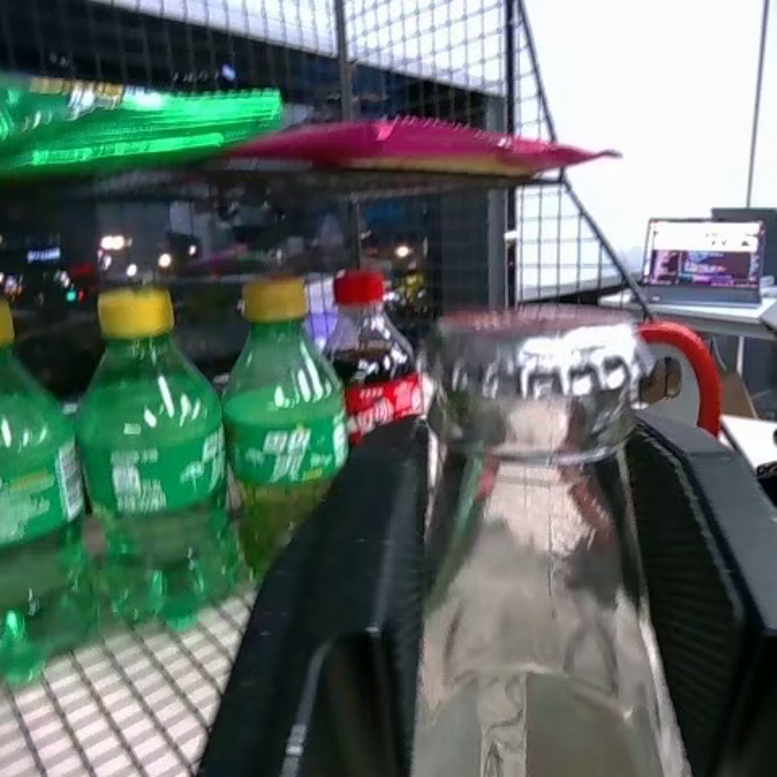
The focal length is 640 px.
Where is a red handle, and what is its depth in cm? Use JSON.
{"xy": [664, 332], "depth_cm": 21.2}
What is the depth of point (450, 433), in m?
0.08
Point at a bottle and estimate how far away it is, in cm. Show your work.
Location: (23, 606)
Edge pixels: (23, 368), (23, 680)
Apparent size = 680 − 368 = 312 px
Actual size ≈ 13.5 cm
Distance = focal length × actual size / apparent size = 640 × 13.5 / 312 = 27.7 cm
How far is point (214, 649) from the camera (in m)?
0.29
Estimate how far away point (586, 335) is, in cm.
7.8
